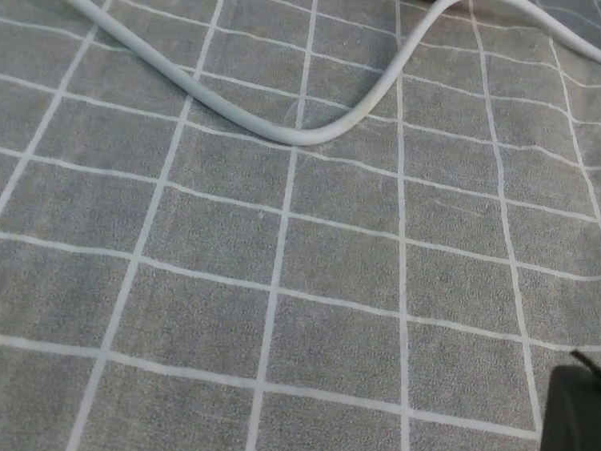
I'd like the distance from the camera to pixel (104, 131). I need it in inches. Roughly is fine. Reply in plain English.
From where the picture was taken, pixel (104, 131) is about 11 in away.
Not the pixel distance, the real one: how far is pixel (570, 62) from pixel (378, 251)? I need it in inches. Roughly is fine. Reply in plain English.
The distance separating pixel (570, 62) and pixel (378, 251) is roughly 9 in.
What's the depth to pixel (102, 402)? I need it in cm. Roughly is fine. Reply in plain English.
From where the picture was taken, pixel (102, 402) is about 20 cm away.
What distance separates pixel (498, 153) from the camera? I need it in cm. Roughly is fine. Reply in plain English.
The depth of pixel (498, 153) is 35 cm.
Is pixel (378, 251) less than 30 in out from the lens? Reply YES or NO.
YES
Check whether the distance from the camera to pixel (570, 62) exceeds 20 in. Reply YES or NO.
NO
